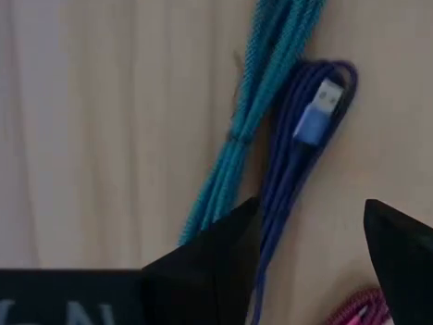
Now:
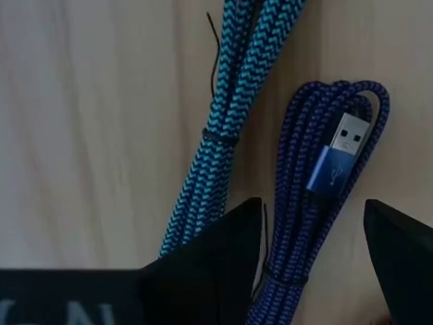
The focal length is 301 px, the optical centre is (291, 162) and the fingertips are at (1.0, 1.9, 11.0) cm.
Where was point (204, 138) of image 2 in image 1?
[227, 136]
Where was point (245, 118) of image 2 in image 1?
[261, 119]
